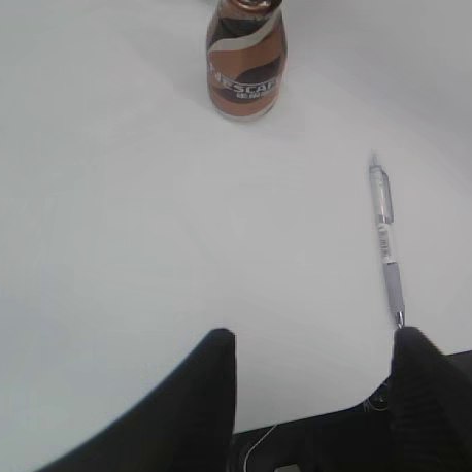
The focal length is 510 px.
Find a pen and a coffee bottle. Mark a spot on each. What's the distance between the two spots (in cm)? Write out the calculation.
Pen: at (383, 213), depth ≈ 41.8 cm
Coffee bottle: at (246, 40), depth ≈ 32.0 cm
Offset in the image plane ≈ 14.6 cm
Depth offset = 41.8 − 32.0 = 9.8 cm
Total distance = √(offset in the image plane² + depth offset²) = √(14.6² + 9.8²) = 17.6 cm
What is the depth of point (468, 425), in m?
0.08
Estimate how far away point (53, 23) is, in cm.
41.1
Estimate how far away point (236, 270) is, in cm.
39.4
